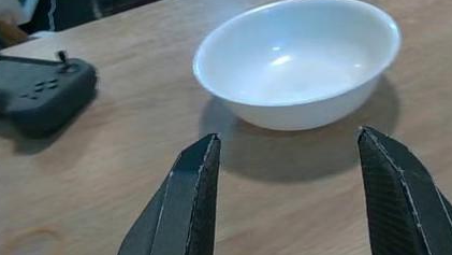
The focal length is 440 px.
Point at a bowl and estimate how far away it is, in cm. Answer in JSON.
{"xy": [291, 65], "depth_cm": 37.9}
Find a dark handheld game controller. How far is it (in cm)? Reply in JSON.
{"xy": [39, 94], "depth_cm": 37.7}
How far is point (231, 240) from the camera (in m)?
0.255
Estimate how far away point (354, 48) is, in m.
0.358
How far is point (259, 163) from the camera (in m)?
0.302
